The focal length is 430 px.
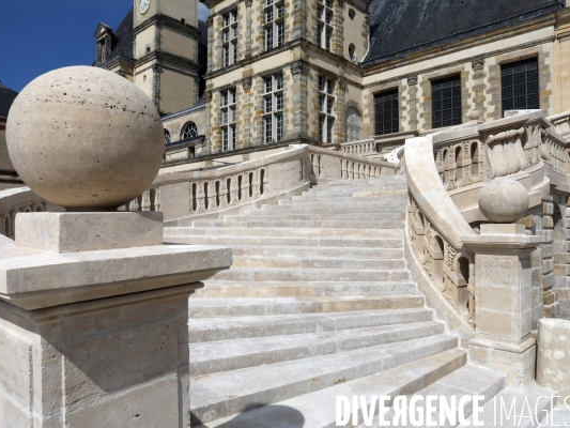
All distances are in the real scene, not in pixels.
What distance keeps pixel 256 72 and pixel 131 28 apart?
923 inches

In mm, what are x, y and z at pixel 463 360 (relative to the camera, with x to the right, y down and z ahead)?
(1831, 1496, 4377)

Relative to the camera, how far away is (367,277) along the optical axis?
215 inches

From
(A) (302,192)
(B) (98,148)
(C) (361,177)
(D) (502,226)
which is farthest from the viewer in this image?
(C) (361,177)

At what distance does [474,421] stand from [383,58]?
21.8 metres

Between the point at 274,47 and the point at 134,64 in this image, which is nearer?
the point at 274,47

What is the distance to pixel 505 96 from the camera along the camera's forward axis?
739 inches

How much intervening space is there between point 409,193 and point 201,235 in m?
3.22

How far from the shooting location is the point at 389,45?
76.3 ft

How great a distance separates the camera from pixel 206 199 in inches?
346

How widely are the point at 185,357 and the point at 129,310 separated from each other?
1.32ft

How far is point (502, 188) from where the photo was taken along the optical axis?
431cm

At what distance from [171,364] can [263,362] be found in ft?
5.91

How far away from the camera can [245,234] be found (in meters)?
7.23

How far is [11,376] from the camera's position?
1.67m

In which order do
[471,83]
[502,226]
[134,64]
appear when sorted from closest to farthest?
[502,226], [471,83], [134,64]

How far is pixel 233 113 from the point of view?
2395 centimetres

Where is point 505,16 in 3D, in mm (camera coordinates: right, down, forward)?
(9871, -8840, 19099)

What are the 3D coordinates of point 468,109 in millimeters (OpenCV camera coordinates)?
(8450, -4789, 19610)

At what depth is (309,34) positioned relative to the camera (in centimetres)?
2054

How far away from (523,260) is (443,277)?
950 millimetres

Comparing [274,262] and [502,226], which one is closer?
[502,226]

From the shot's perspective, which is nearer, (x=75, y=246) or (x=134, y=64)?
(x=75, y=246)
